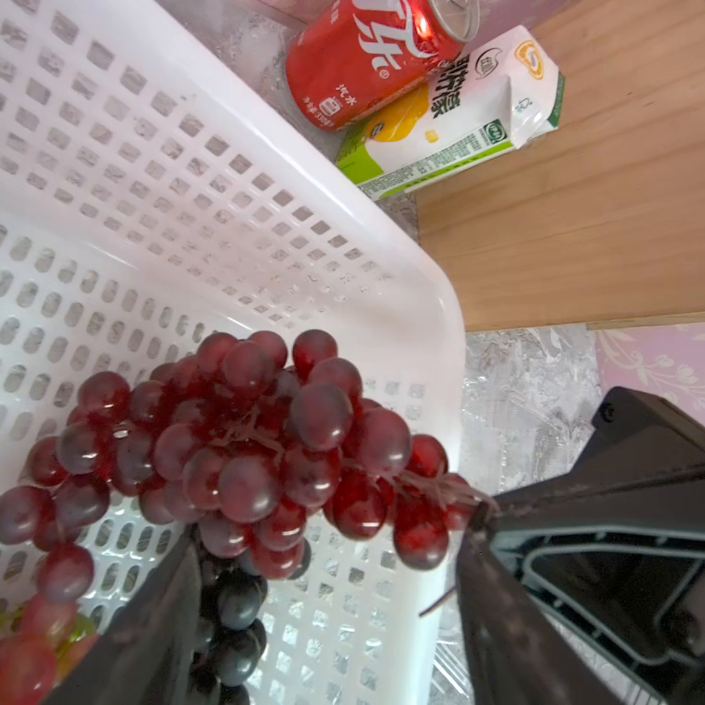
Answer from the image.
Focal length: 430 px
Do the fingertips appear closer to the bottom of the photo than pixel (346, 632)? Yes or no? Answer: No.
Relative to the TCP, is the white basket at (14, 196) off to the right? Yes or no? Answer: no
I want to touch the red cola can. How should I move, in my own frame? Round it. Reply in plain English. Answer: Approximately 1 inch right, 4 inches up and 8 inches forward.
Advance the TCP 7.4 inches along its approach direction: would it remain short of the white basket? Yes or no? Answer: no
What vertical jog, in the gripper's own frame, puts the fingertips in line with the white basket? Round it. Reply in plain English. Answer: Target offset 2 inches up.
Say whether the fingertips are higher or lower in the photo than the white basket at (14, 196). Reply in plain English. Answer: In the photo, the fingertips appear lower than the white basket at (14, 196).
